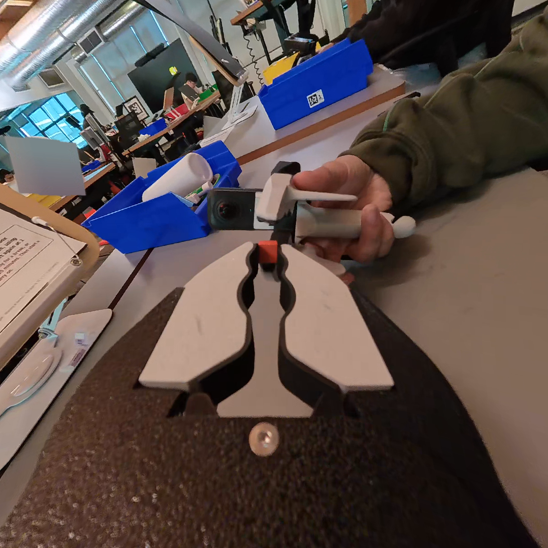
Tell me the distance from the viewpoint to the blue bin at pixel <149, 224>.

I'd estimate 466 mm.

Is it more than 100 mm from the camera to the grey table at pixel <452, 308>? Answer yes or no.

Yes.

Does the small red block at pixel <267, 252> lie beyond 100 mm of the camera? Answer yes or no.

Yes.

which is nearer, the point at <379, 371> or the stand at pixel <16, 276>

The point at <379, 371> is closest.

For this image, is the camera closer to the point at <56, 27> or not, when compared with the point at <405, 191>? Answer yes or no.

No.

